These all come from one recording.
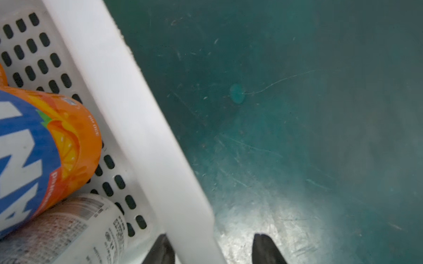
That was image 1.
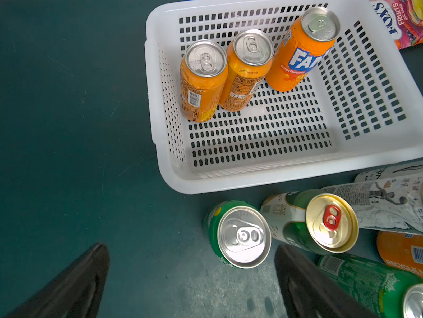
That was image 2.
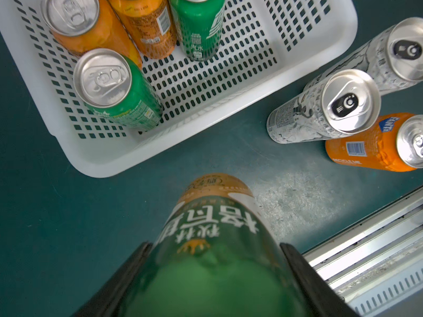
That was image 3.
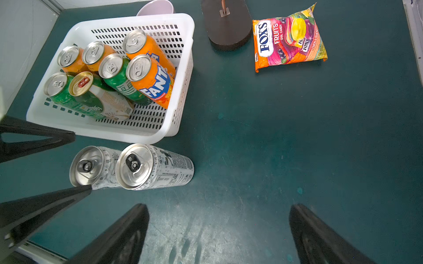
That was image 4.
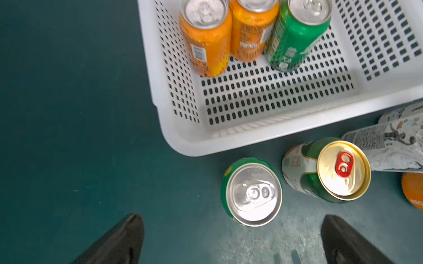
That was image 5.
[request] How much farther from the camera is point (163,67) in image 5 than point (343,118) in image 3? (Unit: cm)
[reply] 7.4 centimeters
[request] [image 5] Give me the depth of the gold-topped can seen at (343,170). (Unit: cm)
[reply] 18.0 centimeters
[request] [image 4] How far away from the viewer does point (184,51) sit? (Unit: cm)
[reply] 28.9 centimeters
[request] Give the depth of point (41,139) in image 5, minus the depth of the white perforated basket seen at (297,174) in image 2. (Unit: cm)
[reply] 12.1 centimeters
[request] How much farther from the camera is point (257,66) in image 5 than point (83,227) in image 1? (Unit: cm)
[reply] 18.8 centimeters
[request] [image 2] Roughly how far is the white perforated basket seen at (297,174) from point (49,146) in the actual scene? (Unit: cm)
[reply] 39.4 centimeters
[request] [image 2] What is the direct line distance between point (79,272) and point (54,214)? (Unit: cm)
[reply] 27.7 centimeters
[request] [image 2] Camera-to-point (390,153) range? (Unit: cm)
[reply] 23.9 centimeters
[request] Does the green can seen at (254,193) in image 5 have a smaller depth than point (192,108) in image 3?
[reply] Yes
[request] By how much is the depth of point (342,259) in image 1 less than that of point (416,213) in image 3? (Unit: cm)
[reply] 10.2 centimeters
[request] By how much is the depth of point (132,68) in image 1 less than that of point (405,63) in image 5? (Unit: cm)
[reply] 14.2 centimeters
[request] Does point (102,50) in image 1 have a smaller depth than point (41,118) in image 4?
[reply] Yes
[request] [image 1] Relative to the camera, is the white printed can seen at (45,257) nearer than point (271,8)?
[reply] Yes
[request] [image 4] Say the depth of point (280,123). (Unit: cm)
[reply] 32.0 centimeters
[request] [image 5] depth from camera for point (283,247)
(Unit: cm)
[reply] 27.9 centimeters
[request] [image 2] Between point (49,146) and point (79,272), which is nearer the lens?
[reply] Point (79,272)
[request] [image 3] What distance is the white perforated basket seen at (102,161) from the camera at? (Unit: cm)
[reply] 19.5 centimeters
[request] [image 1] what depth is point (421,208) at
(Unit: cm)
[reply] 20.8 centimeters
